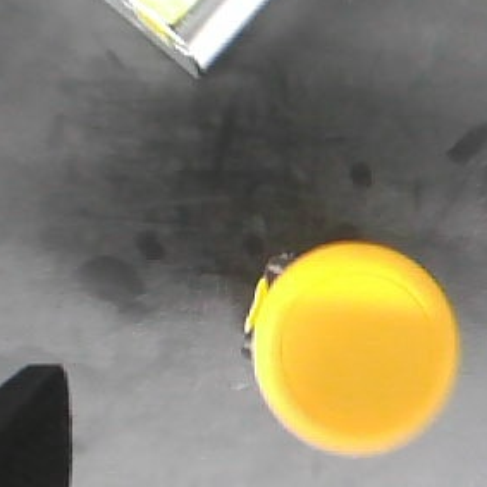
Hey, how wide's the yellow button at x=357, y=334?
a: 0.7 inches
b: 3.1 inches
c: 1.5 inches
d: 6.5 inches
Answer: c
